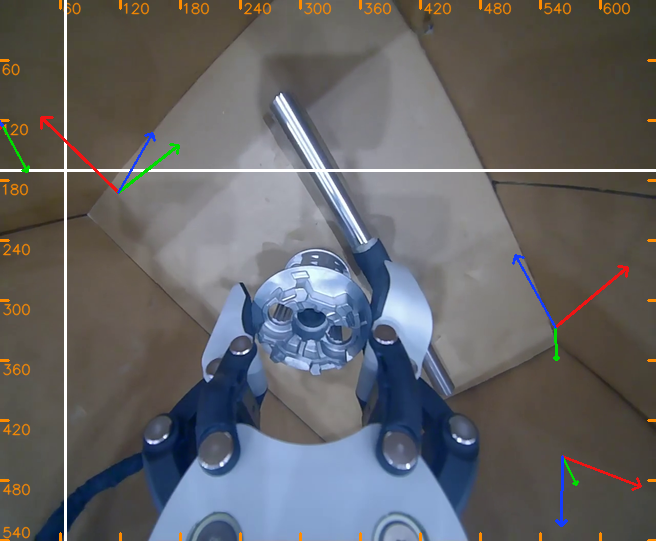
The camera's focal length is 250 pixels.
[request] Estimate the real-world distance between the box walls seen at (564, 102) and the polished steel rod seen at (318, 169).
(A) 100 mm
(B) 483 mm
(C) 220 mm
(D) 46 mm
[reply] (A)
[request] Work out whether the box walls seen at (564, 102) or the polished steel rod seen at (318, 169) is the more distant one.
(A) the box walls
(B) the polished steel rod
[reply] (B)
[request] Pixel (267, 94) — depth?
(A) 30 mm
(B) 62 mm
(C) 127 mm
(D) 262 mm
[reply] (C)
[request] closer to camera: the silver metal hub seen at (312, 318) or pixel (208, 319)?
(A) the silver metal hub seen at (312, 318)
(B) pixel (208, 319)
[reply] (A)
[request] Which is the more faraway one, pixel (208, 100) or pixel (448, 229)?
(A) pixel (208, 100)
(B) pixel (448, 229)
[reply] (B)
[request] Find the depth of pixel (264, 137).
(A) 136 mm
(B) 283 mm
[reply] (A)
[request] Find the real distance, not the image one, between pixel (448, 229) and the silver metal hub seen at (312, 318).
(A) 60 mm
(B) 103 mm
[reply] (B)
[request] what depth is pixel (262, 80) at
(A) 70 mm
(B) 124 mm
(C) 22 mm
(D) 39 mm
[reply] (B)
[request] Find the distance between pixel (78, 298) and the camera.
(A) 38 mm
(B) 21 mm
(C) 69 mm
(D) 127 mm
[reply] (D)
